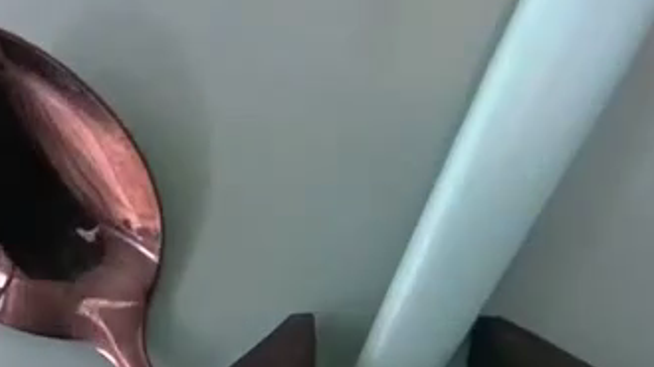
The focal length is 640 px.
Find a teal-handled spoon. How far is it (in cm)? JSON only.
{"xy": [536, 145], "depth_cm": 8.8}
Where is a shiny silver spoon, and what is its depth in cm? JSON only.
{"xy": [0, 165], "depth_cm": 9.7}
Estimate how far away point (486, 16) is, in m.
0.10
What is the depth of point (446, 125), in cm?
10.6
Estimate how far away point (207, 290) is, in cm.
11.2
